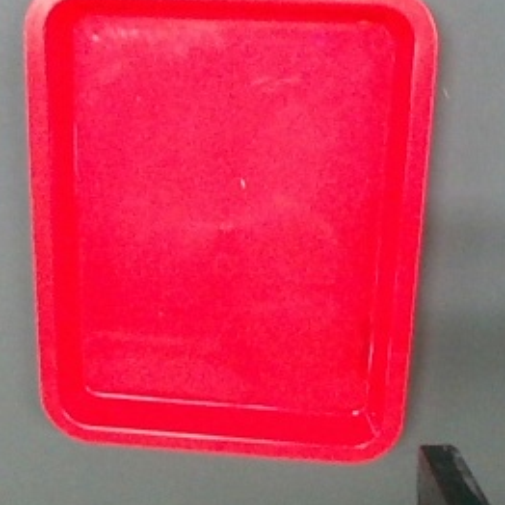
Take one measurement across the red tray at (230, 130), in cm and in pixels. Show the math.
Physical span ≈ 26.5 cm
Edge pixels: (33, 212), (420, 225)
Apparent span = √((420 - 33)² + (225 - 212)²) = 387 px
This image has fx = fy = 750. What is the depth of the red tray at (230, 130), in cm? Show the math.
Distance from the camera = focal length × physical span / apparent span = 750 × 26.5 / 387 = 51.4 cm
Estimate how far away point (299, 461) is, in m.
0.580
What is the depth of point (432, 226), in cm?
52.2
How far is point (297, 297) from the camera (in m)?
0.543
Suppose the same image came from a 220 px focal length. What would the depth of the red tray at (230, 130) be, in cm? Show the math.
Distance from the camera = focal length × physical span / apparent span = 220 × 26.5 / 387 = 15.1 cm
